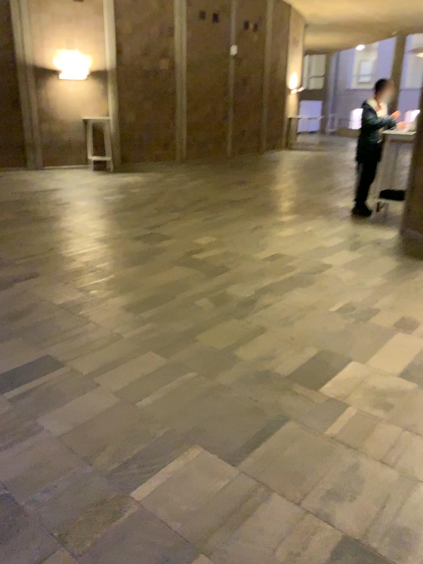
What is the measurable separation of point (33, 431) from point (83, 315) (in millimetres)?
1288

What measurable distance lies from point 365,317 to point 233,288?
108 cm

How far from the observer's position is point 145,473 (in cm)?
195

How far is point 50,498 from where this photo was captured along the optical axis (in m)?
1.81

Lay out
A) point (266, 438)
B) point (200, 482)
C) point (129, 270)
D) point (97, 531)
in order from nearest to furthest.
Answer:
1. point (97, 531)
2. point (200, 482)
3. point (266, 438)
4. point (129, 270)

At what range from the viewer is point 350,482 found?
1925 mm

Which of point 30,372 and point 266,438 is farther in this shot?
point 30,372

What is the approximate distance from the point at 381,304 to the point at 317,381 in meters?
1.32

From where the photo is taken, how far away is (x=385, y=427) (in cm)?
226

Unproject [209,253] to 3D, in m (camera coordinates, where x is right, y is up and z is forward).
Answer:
(-0.01, 0.23, 4.78)

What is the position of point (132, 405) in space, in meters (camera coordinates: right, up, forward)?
(-0.40, -0.66, 2.39)

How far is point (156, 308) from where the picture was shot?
352 cm

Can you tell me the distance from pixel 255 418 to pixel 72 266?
2.65m

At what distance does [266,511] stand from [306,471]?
0.95 ft

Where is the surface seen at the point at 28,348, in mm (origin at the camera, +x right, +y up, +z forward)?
(-1130, -449, 2910)

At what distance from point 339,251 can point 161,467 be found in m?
3.54

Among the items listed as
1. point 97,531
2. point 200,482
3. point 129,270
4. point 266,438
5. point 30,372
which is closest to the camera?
point 97,531

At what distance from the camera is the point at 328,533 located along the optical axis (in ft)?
5.54

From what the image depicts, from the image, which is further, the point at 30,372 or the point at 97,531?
the point at 30,372

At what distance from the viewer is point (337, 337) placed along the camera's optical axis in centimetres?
313

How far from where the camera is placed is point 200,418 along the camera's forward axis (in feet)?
7.58

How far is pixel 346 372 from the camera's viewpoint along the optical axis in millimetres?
2723

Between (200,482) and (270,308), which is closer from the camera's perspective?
(200,482)
